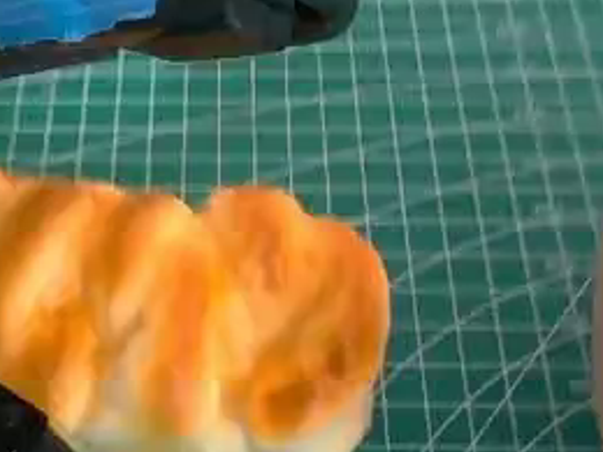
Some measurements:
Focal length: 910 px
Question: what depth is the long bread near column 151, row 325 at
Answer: 182mm

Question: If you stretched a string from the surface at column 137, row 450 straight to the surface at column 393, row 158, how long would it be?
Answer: 111mm

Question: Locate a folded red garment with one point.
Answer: not visible

